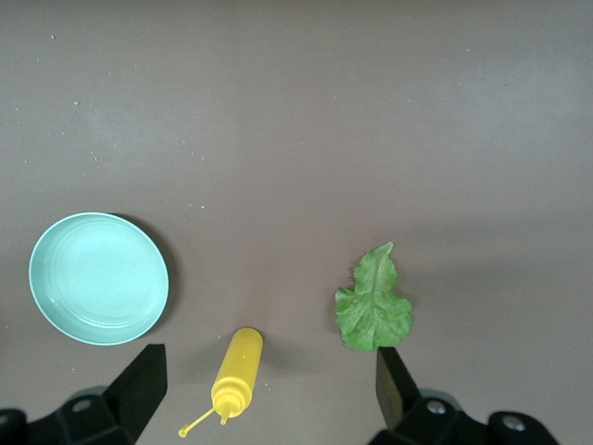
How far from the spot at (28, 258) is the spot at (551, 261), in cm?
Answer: 78.5 cm
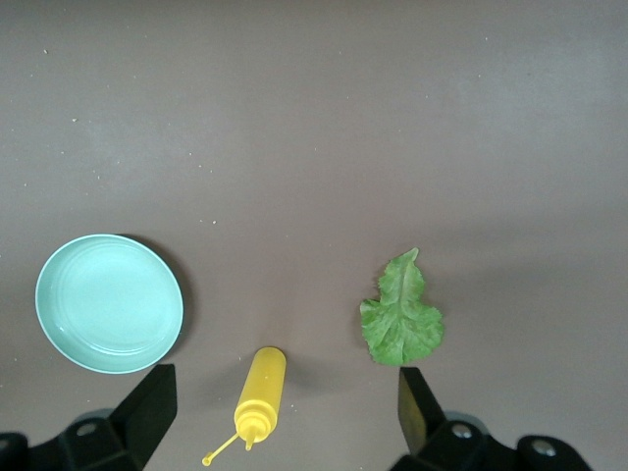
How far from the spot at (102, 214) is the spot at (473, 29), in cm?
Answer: 54.5 cm
